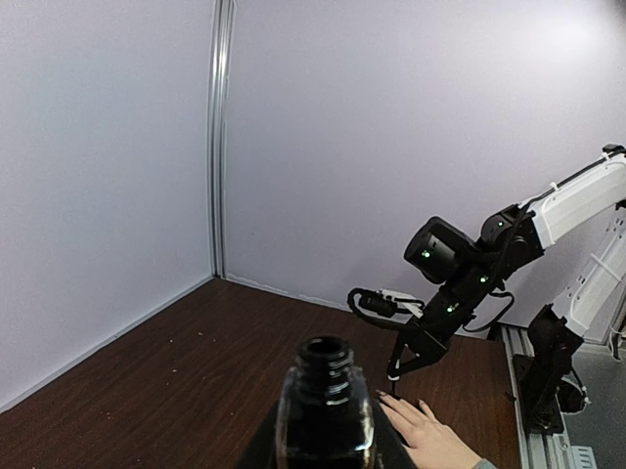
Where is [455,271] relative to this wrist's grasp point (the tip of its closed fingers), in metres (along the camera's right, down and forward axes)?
(0.167, -0.020, 0.296)

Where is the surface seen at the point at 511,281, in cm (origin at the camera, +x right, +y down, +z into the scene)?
(40.5, 7.9, 62.1)

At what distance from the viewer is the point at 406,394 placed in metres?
0.47

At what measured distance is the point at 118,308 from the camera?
1.881 ft

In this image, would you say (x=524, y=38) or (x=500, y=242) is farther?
(x=524, y=38)

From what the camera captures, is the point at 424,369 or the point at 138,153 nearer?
the point at 424,369

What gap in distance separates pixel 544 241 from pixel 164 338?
633 millimetres

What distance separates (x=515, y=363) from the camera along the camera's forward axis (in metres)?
0.52

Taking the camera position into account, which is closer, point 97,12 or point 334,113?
point 97,12

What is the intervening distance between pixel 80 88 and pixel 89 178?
15.8 centimetres

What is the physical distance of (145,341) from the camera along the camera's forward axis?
53.9 centimetres

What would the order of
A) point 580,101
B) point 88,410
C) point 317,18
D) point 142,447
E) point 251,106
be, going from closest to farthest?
point 142,447
point 88,410
point 580,101
point 317,18
point 251,106

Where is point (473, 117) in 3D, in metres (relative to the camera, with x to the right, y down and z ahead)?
(0.300, -0.250, 0.567)

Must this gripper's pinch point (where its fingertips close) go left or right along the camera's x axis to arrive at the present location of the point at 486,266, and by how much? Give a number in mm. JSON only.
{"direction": "right", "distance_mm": 206}

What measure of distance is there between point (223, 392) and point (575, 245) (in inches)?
28.37

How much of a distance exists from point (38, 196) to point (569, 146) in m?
0.96

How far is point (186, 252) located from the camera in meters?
0.76

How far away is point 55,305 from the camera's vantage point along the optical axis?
0.43 m

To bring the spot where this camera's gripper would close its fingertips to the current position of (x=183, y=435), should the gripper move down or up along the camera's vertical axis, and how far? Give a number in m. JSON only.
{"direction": "down", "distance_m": 0.199}

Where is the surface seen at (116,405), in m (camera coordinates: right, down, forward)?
(-0.300, 0.237, 0.380)

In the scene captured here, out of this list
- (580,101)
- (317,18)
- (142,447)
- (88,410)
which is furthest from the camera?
(317,18)

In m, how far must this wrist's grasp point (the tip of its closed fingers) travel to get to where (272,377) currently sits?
0.44

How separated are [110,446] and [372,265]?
0.61 metres

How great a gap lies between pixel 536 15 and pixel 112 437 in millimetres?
1014

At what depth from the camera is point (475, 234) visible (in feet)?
2.06

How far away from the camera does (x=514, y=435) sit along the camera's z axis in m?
0.37

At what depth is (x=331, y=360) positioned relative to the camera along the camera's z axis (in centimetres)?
6.4
